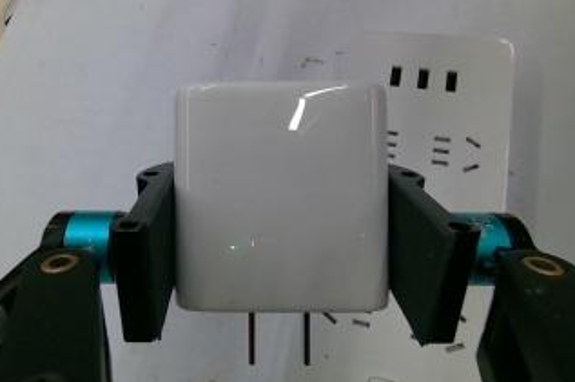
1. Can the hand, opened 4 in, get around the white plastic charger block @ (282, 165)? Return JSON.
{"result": true}
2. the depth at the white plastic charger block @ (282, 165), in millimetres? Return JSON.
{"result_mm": 85}
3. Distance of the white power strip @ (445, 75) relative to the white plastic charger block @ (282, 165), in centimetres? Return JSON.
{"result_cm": 16.7}
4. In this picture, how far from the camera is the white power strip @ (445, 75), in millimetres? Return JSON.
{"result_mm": 207}
